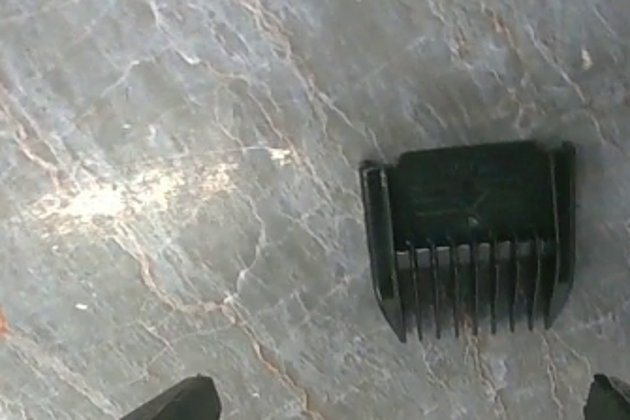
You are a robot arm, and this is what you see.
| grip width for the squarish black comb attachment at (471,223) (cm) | 5.0 |
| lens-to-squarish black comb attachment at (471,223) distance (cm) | 17.4 |
